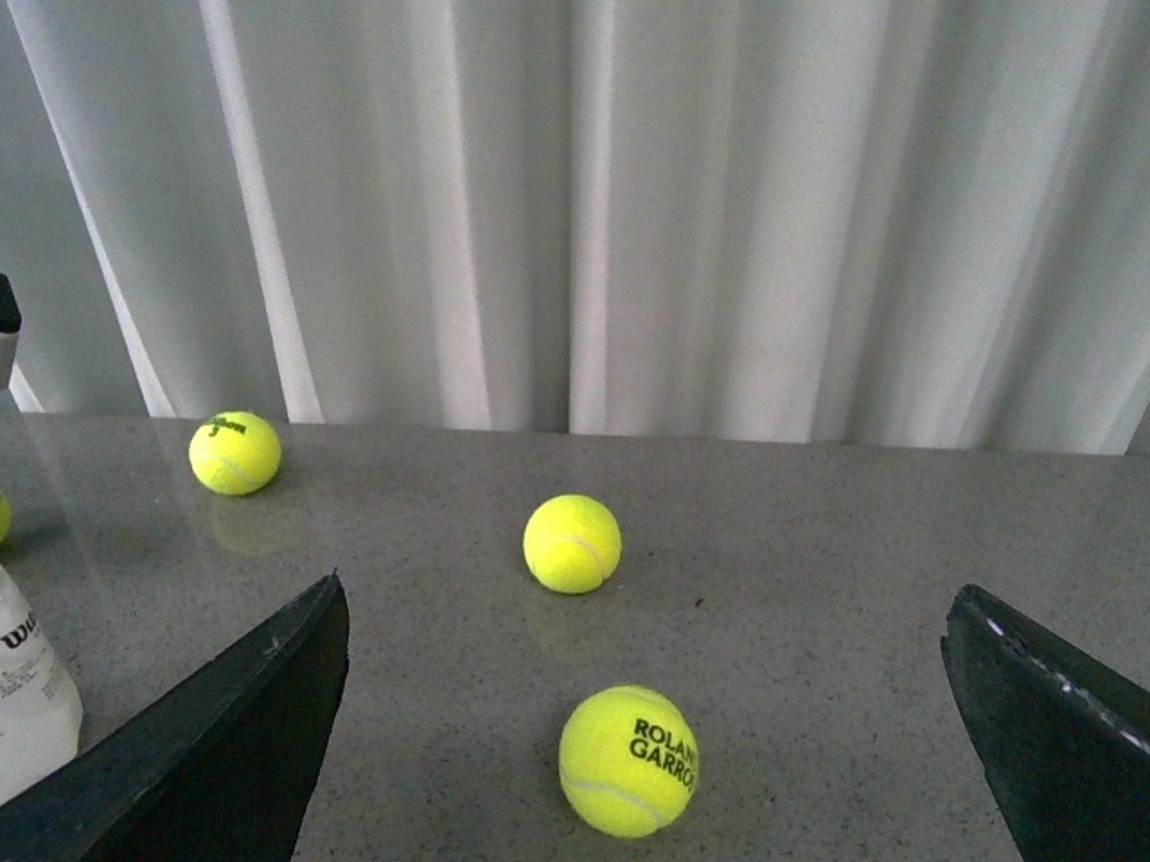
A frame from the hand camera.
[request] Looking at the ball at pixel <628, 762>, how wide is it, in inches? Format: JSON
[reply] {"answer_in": 2.6}
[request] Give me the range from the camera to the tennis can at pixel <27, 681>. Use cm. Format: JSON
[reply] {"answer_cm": 32.9}
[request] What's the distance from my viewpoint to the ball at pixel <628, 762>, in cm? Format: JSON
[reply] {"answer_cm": 31.9}
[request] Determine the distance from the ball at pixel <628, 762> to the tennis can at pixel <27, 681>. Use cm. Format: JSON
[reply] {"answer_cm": 27.9}
